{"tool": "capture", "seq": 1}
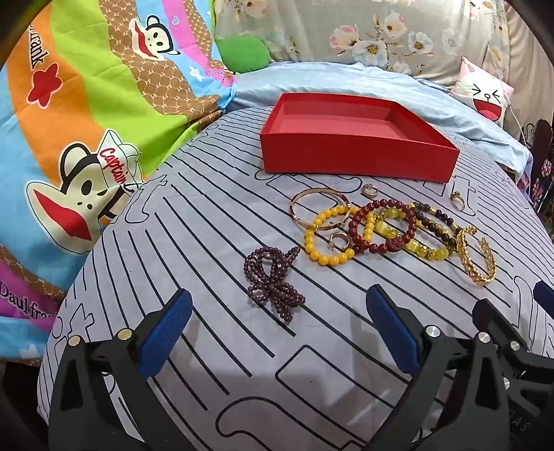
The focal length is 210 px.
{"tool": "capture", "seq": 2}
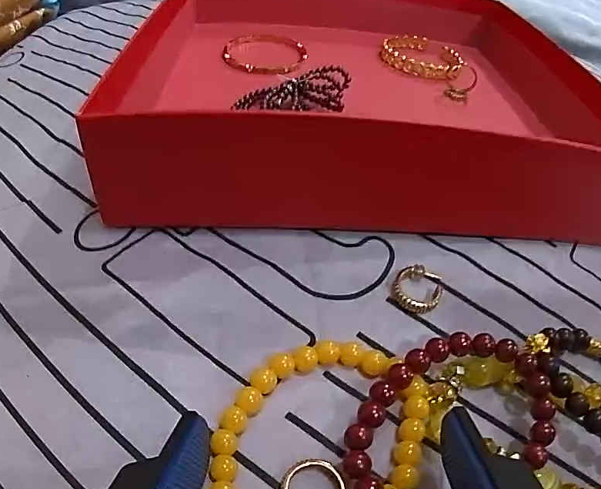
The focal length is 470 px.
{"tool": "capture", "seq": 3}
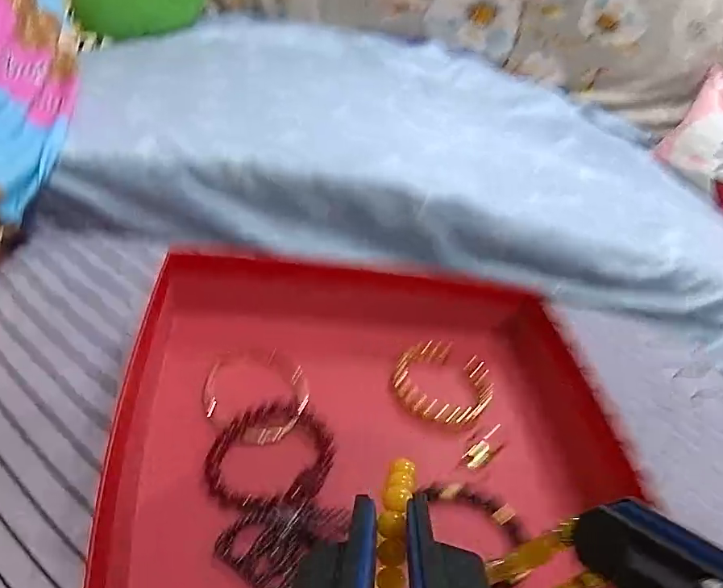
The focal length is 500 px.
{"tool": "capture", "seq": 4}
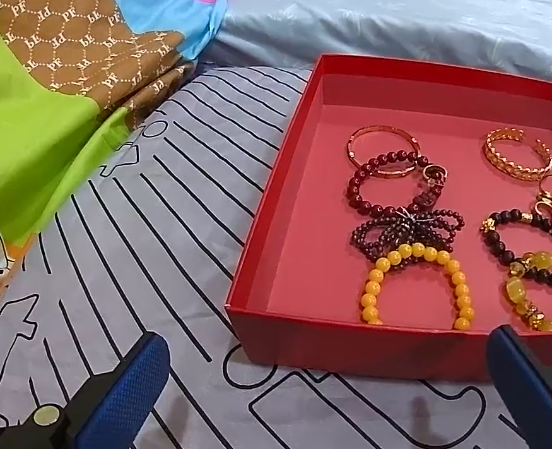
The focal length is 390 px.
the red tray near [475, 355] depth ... 129 millimetres.
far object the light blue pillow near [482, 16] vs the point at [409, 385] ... The light blue pillow near [482, 16].
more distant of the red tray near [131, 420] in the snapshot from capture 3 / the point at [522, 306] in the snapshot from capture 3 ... The point at [522, 306] in the snapshot from capture 3.
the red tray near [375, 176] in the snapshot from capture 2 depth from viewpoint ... 157 millimetres.
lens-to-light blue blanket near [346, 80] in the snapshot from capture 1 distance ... 591 millimetres.
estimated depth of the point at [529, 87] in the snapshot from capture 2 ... 282 millimetres.
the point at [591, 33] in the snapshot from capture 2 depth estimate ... 462 millimetres.
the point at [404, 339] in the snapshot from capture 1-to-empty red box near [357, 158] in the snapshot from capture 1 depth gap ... 144 millimetres.
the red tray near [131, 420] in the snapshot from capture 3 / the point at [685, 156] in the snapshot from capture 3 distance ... 1207 millimetres.
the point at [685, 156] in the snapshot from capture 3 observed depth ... 957 millimetres.
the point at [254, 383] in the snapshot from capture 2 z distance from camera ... 130 millimetres.
